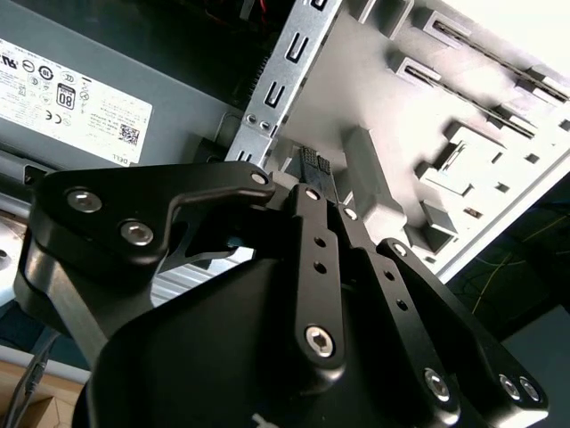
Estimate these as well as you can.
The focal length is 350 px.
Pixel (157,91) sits 18 cm from the camera.
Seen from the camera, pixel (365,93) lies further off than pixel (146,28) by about 12 cm.
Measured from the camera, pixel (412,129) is 34 cm away.
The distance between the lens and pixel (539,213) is 134 cm.
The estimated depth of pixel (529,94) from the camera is 31 cm.
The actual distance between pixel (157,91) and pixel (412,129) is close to 25 cm.
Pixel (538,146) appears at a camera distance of 35 cm.
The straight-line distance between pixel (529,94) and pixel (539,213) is 128 cm.
